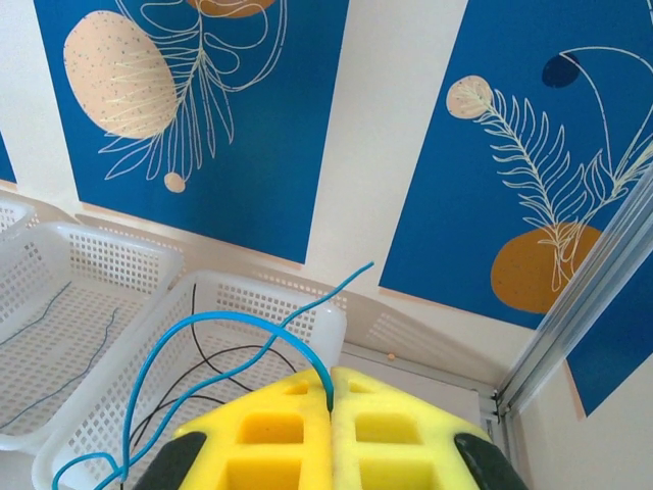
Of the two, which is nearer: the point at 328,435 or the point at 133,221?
the point at 328,435

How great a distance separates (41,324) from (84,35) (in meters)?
0.435

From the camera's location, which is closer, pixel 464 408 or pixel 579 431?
pixel 579 431

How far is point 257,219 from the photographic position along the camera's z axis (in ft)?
2.069

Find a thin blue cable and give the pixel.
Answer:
[204, 322]

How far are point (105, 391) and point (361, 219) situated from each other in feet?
1.285

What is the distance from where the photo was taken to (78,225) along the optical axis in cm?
67.8

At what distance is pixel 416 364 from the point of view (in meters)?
0.700

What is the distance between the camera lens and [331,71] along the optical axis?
48.4 centimetres

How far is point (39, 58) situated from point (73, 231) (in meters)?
0.265

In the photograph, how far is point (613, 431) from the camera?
0.452m

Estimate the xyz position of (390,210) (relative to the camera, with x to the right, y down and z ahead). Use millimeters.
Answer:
(93, -48, 567)

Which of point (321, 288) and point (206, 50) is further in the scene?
point (321, 288)

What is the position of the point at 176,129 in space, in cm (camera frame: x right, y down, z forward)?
(-21.4, -16.7, 57.7)

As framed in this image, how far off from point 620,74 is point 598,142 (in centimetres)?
7.3

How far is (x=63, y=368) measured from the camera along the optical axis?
1.880 ft

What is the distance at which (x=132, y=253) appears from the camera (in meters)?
0.673

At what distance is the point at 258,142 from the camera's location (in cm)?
55.8
